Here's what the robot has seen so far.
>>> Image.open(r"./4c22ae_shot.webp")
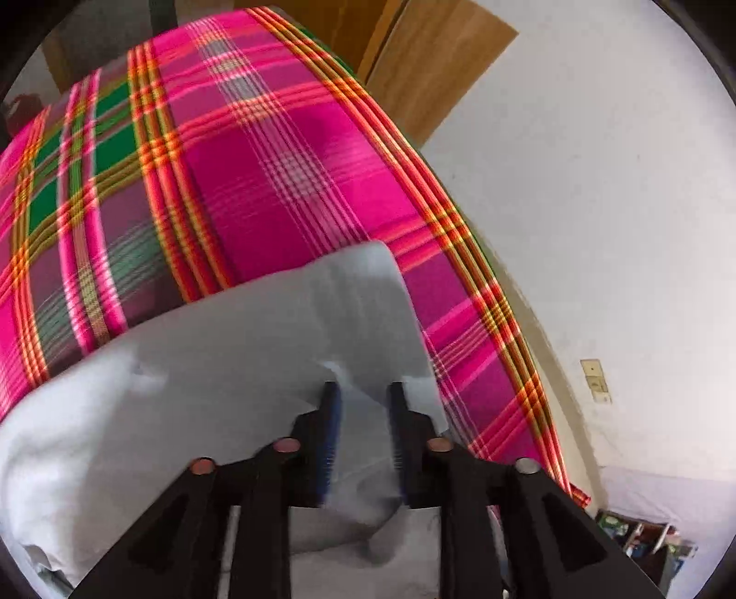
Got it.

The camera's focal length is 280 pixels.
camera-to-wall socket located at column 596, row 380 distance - 32.9 in
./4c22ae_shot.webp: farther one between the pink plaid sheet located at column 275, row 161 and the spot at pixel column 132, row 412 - the pink plaid sheet located at column 275, row 161
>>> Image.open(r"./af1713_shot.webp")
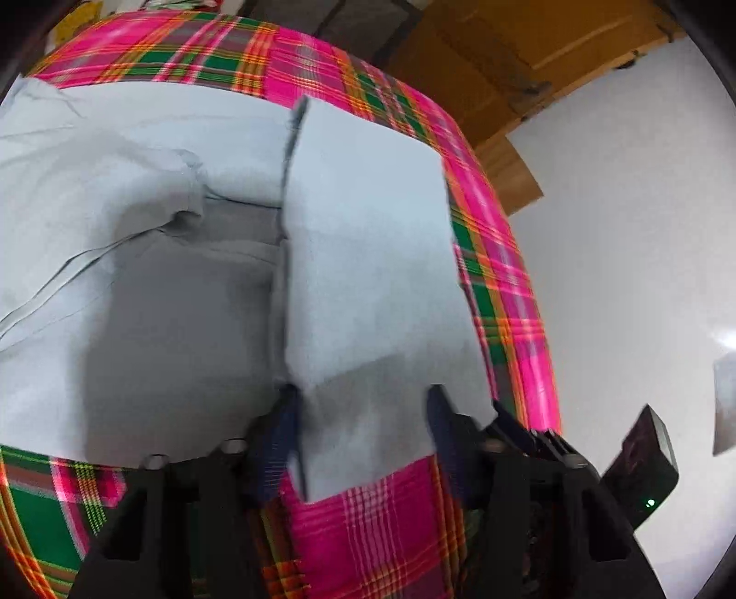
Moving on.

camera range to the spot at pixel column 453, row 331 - 7.7 in
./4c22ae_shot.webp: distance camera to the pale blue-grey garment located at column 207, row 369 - 4.4 in
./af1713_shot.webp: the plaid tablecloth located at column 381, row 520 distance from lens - 4.9 in
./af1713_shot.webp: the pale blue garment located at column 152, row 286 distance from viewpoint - 3.6 in
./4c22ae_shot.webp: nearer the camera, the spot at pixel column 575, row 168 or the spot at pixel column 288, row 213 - the spot at pixel column 288, row 213
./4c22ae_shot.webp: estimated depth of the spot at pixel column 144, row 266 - 4.4 in
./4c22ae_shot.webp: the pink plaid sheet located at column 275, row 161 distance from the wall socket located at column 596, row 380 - 49.1 in
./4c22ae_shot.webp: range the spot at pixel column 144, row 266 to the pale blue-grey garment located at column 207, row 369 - 2.5 in
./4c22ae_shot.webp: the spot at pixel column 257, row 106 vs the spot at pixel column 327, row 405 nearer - the spot at pixel column 327, row 405
